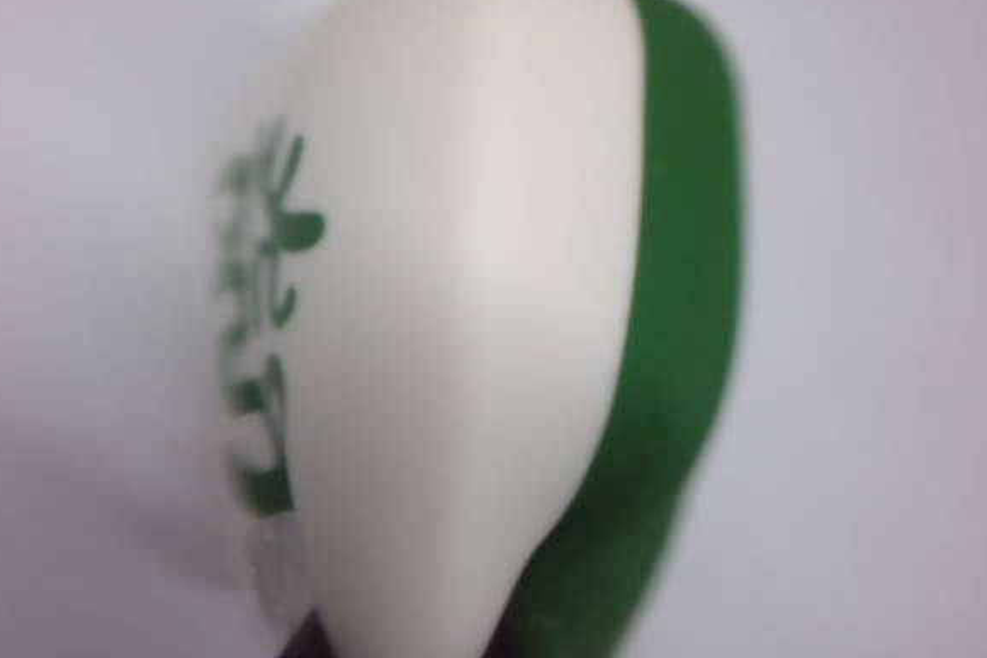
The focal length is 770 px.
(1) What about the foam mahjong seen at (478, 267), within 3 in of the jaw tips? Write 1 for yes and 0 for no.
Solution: 1
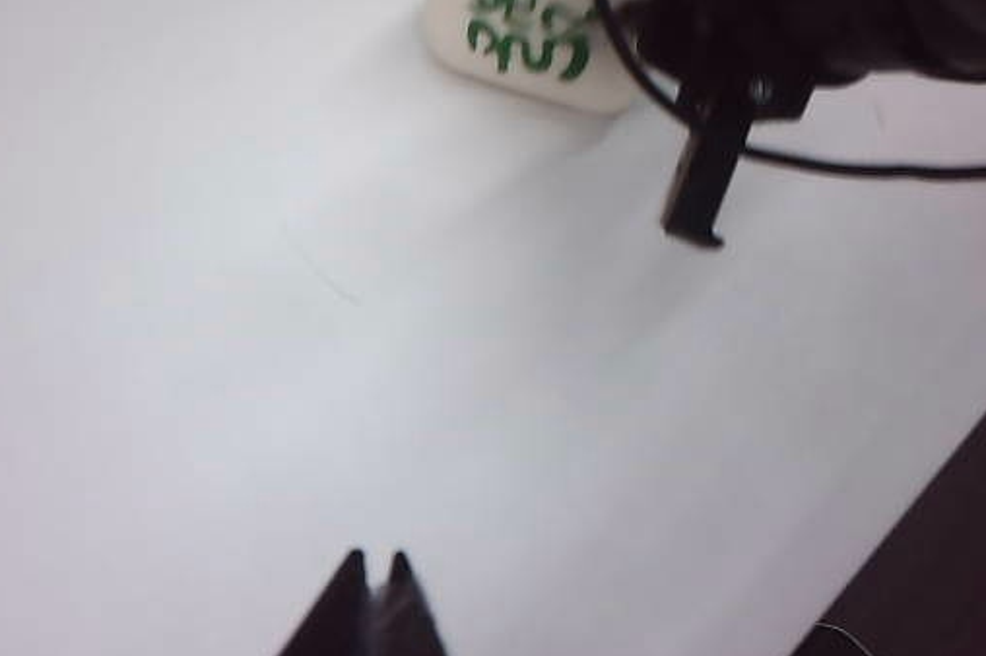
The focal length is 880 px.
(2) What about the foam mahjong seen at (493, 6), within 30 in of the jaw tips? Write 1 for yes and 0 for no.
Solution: 1
